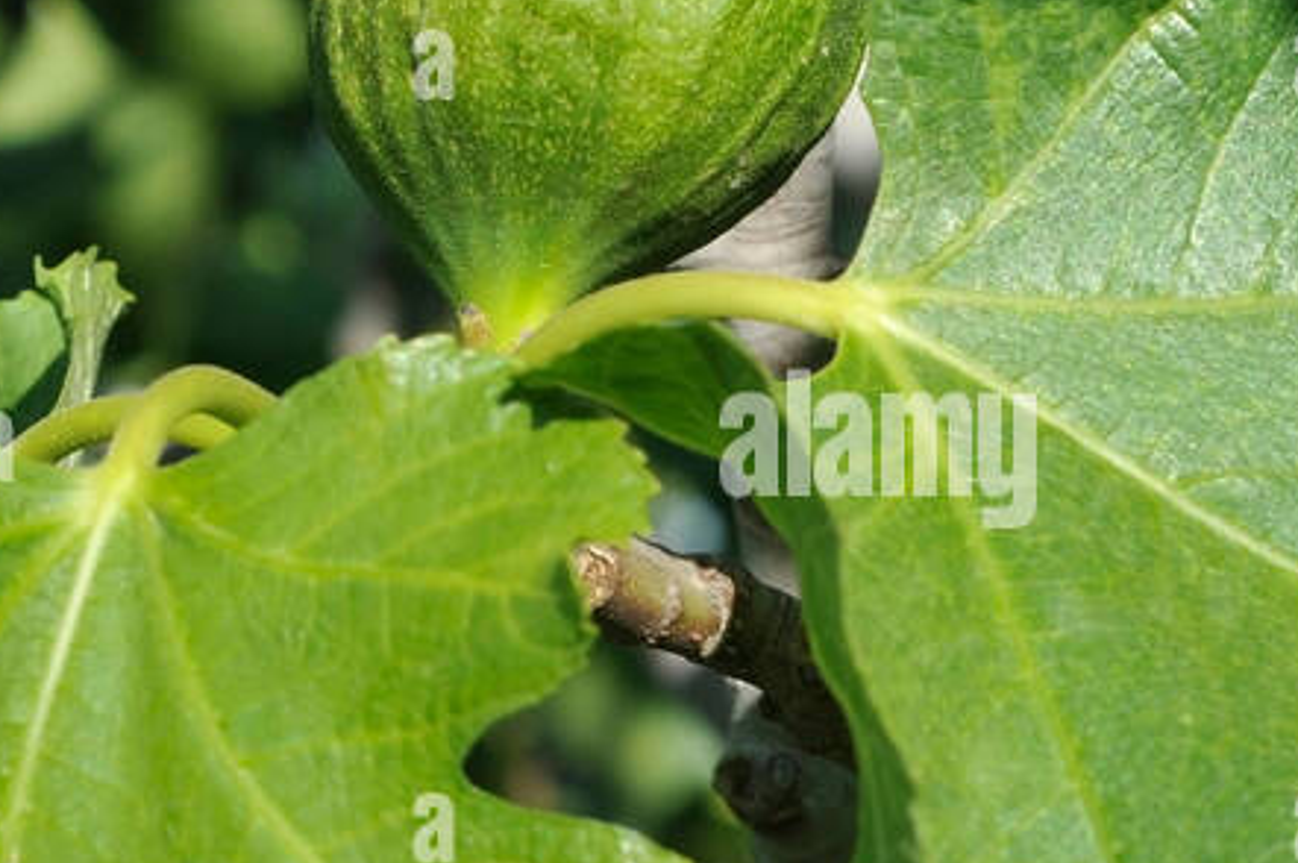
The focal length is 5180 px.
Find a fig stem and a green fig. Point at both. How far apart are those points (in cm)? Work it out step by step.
Fig stem: pixel (697, 303), depth ≈ 39.9 cm
Green fig: pixel (577, 42), depth ≈ 39.5 cm
Difference in the image plane ≈ 2.2 cm
Depth difference = 39.9 - 39.5 = 0.4 cm
Total distance = √(difference in the image plane² + depth difference²) = √(2.2² + 0.4²) = 2.2 cm
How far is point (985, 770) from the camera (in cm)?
38.8
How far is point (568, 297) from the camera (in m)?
0.410
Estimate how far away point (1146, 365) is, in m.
0.415
